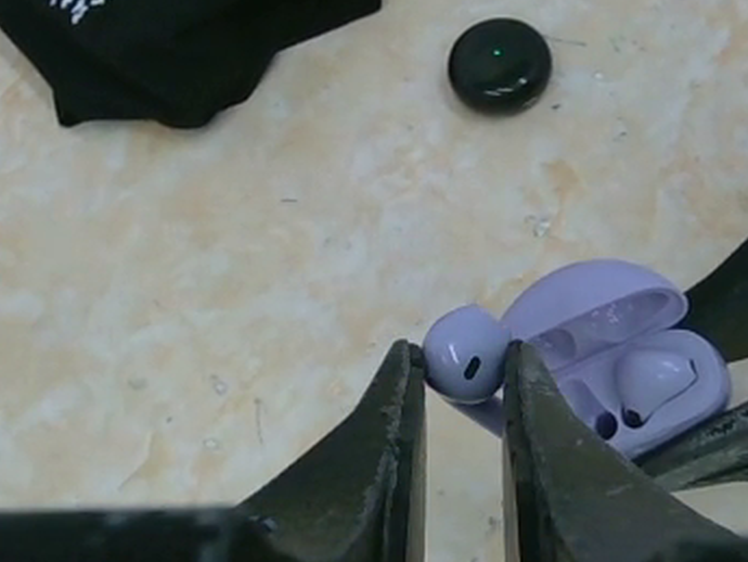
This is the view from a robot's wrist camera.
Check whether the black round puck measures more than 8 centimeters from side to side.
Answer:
Nope.
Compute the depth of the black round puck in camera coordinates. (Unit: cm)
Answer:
The black round puck sits about 38.6 centimeters away.
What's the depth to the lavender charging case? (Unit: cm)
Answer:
Looks like 18.0 centimeters.
